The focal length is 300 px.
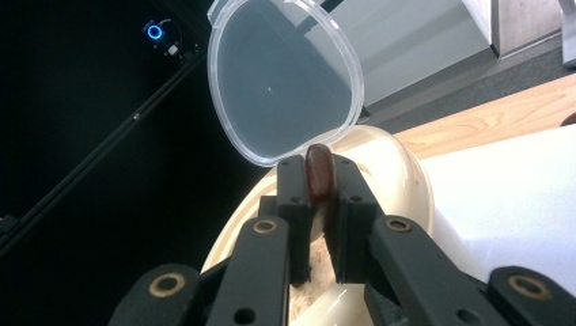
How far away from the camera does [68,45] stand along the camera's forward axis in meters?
1.077

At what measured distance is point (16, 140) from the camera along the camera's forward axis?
3.075 feet

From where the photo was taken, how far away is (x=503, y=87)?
1.405 m

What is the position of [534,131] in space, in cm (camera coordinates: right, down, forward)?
(26.2, -3.3, 31.1)

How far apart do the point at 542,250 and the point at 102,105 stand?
1.287 m

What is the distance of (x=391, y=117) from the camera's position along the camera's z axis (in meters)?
1.918

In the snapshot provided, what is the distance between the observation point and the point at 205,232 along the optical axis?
1.267 meters

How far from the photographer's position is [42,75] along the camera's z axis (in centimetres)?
101.0

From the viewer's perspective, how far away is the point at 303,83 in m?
0.212

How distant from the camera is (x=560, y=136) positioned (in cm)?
26.4

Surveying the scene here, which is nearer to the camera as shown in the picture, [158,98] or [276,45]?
[276,45]

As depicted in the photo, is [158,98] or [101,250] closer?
[101,250]

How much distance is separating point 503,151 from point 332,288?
265 millimetres

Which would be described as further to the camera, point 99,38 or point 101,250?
point 99,38

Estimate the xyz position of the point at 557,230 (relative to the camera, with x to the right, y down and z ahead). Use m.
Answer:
(0.200, 0.050, 0.217)

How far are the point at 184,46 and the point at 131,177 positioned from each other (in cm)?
65.2

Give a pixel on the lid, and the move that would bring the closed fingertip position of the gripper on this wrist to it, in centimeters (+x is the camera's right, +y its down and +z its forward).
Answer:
(284, 82), offset (-1.1, -6.8, 11.2)

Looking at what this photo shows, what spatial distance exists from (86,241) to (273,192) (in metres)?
1.023
